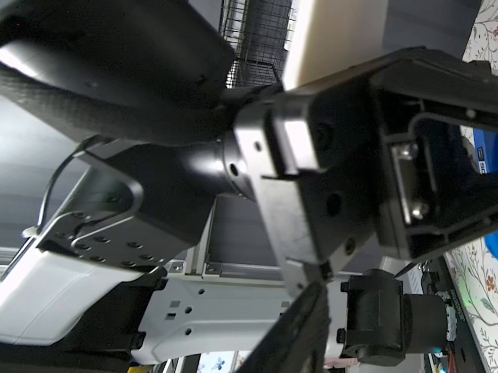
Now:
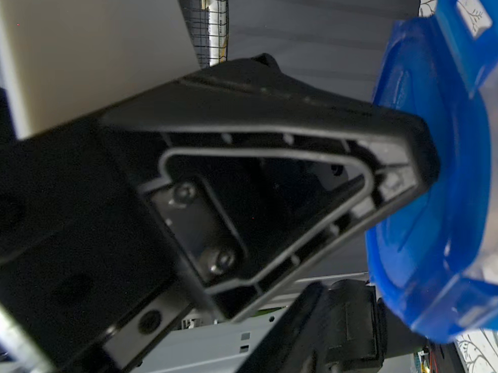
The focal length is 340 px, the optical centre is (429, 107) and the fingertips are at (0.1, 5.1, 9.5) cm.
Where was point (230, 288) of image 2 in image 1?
[424, 233]
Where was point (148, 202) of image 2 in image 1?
[387, 150]
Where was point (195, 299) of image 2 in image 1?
[386, 237]
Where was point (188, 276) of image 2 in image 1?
[393, 216]
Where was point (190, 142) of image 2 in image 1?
[438, 110]
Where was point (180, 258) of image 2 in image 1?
[393, 200]
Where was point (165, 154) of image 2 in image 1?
[417, 116]
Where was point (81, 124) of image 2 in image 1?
[357, 80]
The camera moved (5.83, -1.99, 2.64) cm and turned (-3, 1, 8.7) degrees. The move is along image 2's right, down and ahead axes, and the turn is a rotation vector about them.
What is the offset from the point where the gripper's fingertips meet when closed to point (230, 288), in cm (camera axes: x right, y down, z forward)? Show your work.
In image 1: (424, 233)
Lens distortion: small
Corrected for the turn = (424, 233) rotated by (3, -1, -8.7) degrees = (436, 213)
Disparity in x = 436 - 230 = 206 px
Pixels from centre = 436 - 429 = 7 px
Depth = (focal length · move right - pixels from centre · move ahead) / disparity = (340 · 5.83 - 7 · 2.64) / 206 = (1982.2 - 18.48) / 206 = 1963.72 / 206 = 9.5 cm
Right of the camera ≈ -5.6 cm
Down from the camera ≈ 4.7 cm
Offset = (right, down, depth) - fingertips = (-5.6, 4.7, 9.5) - (0.1, 5.1, 9.5) = (-5.7, -0.4, 0.0) cm
Would closing now pinch that exact spot? no
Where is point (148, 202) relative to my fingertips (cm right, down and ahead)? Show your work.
In image 1: (387, 150)
Lens distortion: small
Corrected for the turn = (387, 150) rotated by (3, -1, -8.7) degrees = (387, 138)
Disparity in x = 387 - 148 = 239 px
Pixels from centre = 387 - 429 = -42 px
Depth = (focal length · move right - pixels from centre · move ahead) / disparity = (340 · 5.83 - (-42) · 2.64) / 239 = (1982.2 - (-110.88)) / 239 = 2093.08 / 239 = 8.8 cm
Right of the camera = (x - centre x) · depth / focal length = (148 - 429) · 8.8 / 340 = -7.3 cm
Down from the camera = (y - centre y) · depth / focal length = (202 - 107) · 8.8 / 340 = 2.5 cm
Offset = (right, down, depth) - fingertips = (-7.3, 2.5, 8.8) - (0.1, 5.1, 9.5) = (-7.4, -2.6, -0.7) cm
Would closing now pinch that exact spot? no
